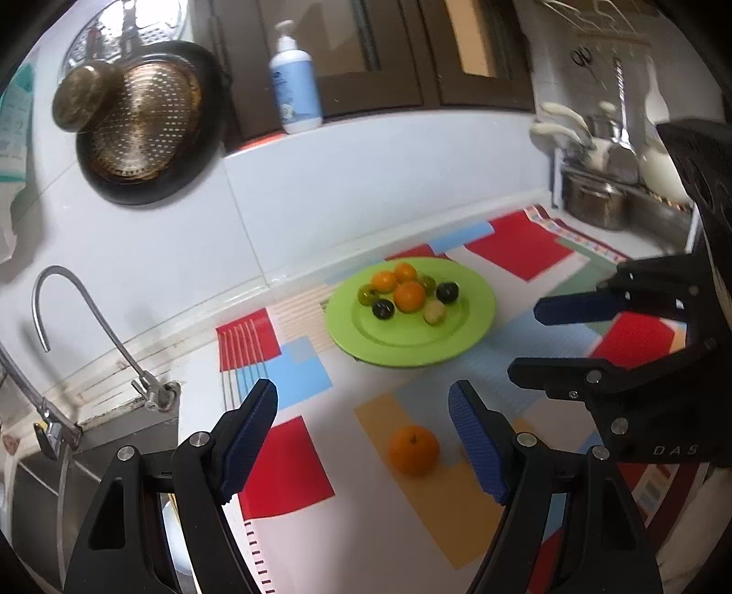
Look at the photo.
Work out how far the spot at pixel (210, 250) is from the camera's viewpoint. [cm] 35 cm
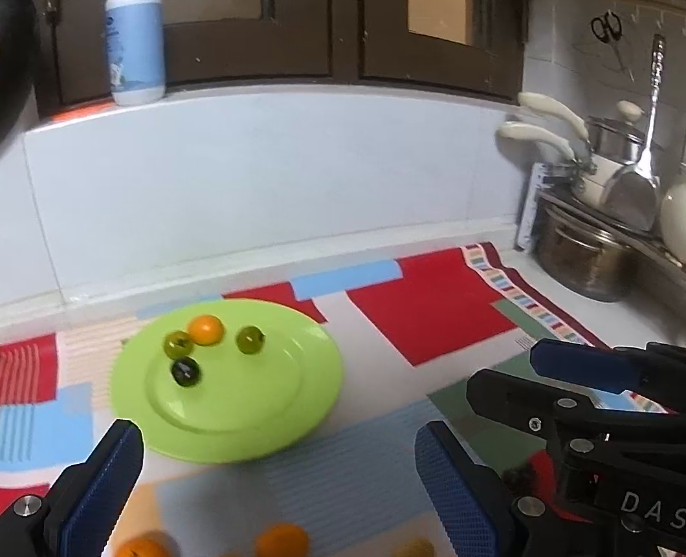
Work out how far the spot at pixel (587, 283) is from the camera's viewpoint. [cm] 55 cm
